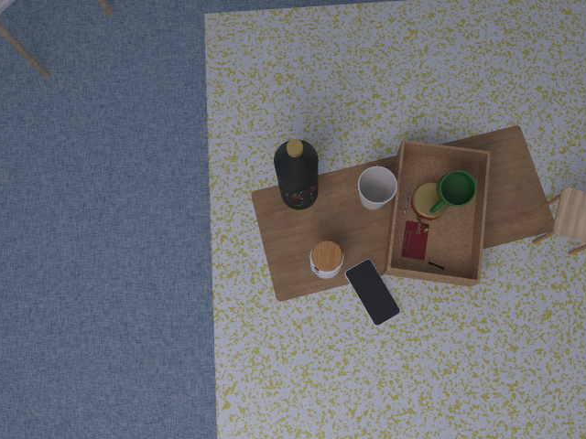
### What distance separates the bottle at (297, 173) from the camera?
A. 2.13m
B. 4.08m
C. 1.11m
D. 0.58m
C

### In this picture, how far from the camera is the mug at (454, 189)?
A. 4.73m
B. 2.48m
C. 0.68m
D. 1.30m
D

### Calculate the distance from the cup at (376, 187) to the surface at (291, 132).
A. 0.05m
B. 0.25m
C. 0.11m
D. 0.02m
B

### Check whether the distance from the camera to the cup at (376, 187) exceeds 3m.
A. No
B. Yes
A

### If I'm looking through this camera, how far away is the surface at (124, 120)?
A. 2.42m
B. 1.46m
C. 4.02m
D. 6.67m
A

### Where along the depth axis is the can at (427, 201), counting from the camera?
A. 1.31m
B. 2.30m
A

